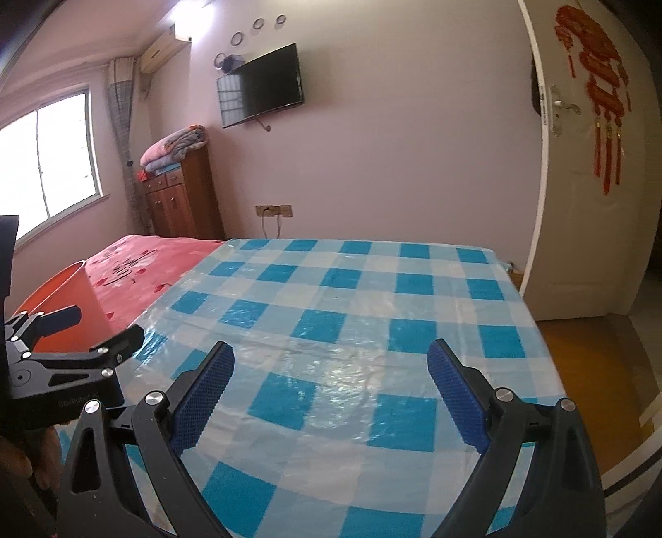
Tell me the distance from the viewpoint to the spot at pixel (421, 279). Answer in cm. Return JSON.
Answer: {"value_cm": 37.9}
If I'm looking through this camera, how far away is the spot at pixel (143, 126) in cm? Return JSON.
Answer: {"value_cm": 193.9}
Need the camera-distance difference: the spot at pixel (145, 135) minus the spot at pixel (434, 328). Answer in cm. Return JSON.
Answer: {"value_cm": 171.7}
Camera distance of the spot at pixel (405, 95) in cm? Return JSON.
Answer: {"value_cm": 106.9}
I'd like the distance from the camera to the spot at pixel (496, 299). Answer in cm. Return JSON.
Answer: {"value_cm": 31.7}
